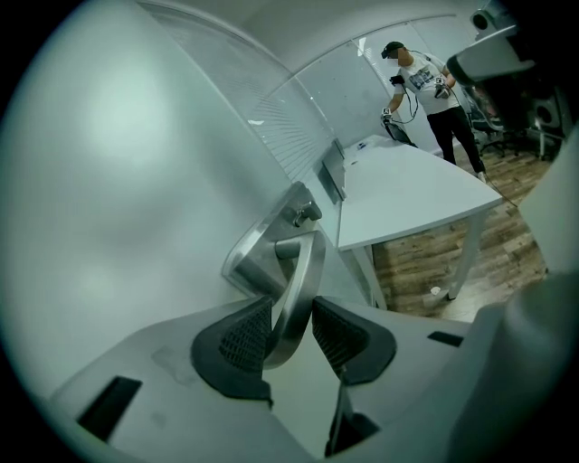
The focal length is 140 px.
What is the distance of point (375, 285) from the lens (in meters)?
0.59

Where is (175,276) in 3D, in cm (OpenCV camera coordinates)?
(-13.5, 5.3, 12.7)

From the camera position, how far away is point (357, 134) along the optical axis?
1.91 metres

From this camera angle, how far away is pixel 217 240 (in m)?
0.18

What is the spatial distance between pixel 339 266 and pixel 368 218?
225 mm

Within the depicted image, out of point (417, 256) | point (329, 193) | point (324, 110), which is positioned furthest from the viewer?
point (324, 110)

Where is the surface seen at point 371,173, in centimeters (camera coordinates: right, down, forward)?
(52.9, -38.4, 79.7)

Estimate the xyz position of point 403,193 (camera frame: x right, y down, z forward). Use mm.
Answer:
(476, -156, 475)

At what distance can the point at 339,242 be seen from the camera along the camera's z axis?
49.7 cm

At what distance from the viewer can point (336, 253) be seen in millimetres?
477

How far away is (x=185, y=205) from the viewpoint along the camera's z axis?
156 millimetres

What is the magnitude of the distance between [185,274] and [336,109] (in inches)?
109.38

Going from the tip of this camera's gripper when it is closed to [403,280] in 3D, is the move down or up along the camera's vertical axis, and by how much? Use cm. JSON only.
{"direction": "down", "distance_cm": 31.9}

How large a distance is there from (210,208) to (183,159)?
0.09 metres

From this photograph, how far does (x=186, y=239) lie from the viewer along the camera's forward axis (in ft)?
0.49

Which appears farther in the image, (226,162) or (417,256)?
(417,256)

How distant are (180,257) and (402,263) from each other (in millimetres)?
1299

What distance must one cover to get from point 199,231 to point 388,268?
1249 millimetres

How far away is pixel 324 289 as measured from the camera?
0.36m

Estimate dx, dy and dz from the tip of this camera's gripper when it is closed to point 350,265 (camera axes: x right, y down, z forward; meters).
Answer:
(0.235, 0.091, 0.420)

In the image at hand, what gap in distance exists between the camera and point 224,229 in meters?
0.20

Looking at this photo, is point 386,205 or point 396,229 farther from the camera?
point 386,205

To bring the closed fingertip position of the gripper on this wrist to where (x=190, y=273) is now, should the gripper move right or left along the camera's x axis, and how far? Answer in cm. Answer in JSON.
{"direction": "left", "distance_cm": 13.2}

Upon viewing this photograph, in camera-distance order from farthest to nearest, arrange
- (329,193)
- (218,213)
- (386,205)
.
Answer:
1. (329,193)
2. (386,205)
3. (218,213)

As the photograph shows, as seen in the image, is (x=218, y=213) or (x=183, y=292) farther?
(x=218, y=213)

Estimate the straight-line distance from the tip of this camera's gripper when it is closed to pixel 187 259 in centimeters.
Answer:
14.2

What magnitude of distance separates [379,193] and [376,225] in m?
0.24
